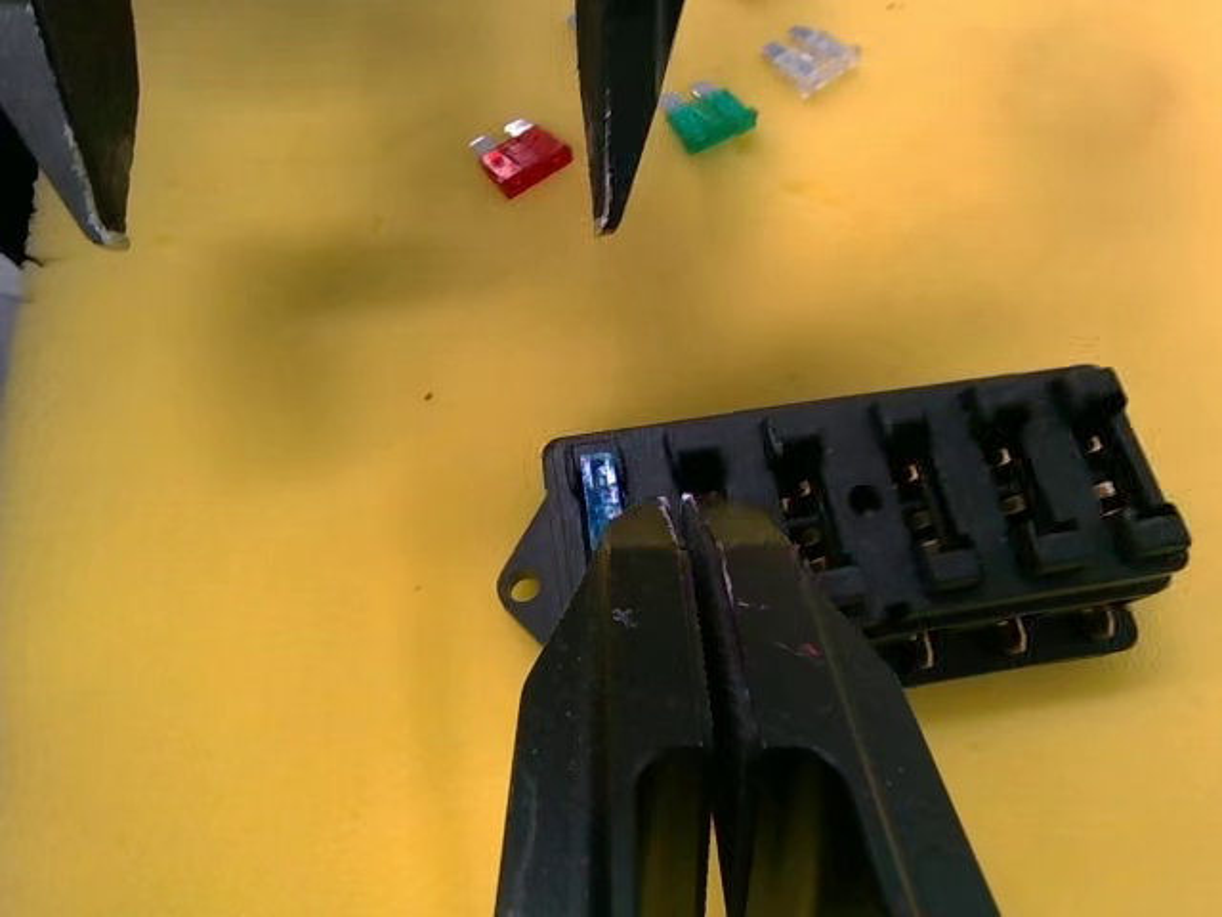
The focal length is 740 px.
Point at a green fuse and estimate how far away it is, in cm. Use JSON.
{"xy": [707, 119], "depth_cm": 17.4}
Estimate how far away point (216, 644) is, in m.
0.13
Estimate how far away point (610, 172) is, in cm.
11.2
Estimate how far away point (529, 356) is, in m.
0.15
